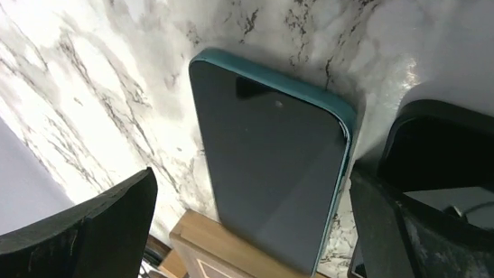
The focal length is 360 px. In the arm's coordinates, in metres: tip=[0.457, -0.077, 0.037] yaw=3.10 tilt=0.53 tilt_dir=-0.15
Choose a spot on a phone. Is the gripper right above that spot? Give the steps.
Phone: pixel (276, 133)
Going straight down, the gripper lands at: (268, 157)
Error right in the picture ≈ 0.003 m
Error up in the picture ≈ 0.018 m
Picture right, in the arm's axes = (cos(yaw), sin(yaw)) = (cos(3.10), sin(3.10)) = (-0.999, 0.042)
Picture up, in the arm's axes = (-sin(yaw), cos(yaw)) = (-0.042, -0.999)
Move = error right * picture right + error up * picture up = 0.003 * (-0.999, 0.042) + 0.018 * (-0.042, -0.999) = (-0.004, -0.018) m
Goal = tip + move = (0.457, -0.077) + (-0.004, -0.018) = (0.453, -0.095) m
Distance to move = sqrt((-0.004)^2 + (-0.018)^2) = 0.018 m
Lined up (within 0.02 m)? 0.018 < 0.02, so yes
